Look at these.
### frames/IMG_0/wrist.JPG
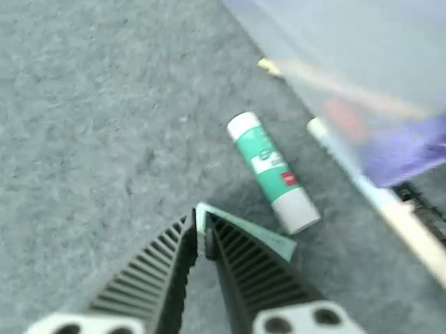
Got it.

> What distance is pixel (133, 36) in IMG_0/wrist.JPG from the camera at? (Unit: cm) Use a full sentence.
Pixel (133, 36) in IMG_0/wrist.JPG lies at roughly 26.2 cm from the camera.
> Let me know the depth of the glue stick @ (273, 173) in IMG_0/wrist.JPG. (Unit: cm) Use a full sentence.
Along the camera's viewing axis, the glue stick @ (273, 173) in IMG_0/wrist.JPG is 18.5 cm out.
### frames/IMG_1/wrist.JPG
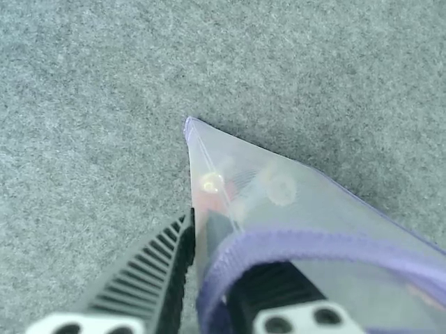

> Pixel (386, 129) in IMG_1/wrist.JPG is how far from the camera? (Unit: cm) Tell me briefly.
Pixel (386, 129) in IMG_1/wrist.JPG sits 31.3 cm from the camera.
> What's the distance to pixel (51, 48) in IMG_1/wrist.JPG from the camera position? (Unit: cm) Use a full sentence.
The z-distance from the camera to pixel (51, 48) in IMG_1/wrist.JPG is 26.3 cm.
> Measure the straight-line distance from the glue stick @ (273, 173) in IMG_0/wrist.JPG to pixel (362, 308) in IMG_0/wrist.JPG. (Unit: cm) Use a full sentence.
The actual distance between the glue stick @ (273, 173) in IMG_0/wrist.JPG and pixel (362, 308) in IMG_0/wrist.JPG is close to 8.7 cm.
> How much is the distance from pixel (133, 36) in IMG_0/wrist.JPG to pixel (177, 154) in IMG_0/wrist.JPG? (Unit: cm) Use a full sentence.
The segment joining pixel (133, 36) in IMG_0/wrist.JPG and pixel (177, 154) in IMG_0/wrist.JPG has a length of 11.8 cm.
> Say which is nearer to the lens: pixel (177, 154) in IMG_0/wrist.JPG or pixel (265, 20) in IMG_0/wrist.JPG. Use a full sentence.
Looking at pixel (177, 154) in IMG_0/wrist.JPG and pixel (265, 20) in IMG_0/wrist.JPG, what sits nearer the lens is pixel (177, 154) in IMG_0/wrist.JPG.
